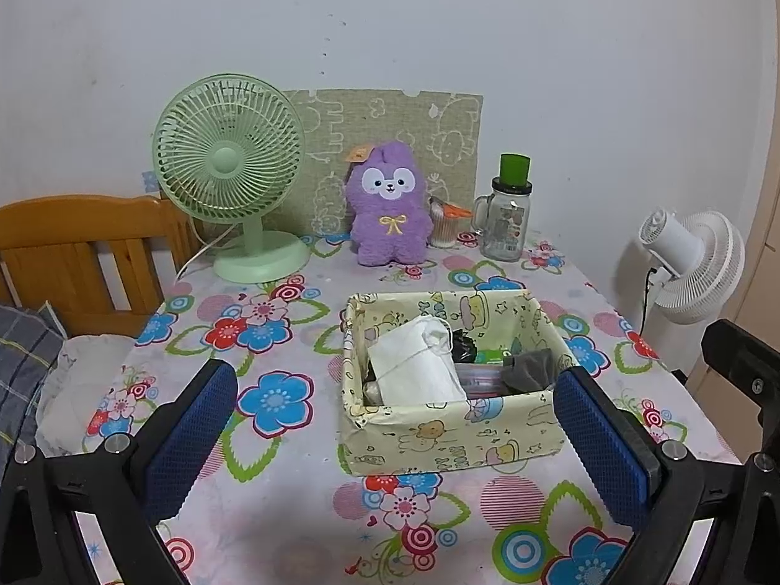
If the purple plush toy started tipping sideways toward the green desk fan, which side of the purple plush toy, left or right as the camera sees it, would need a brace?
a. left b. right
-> a. left
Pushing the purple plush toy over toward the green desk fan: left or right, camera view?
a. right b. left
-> b. left
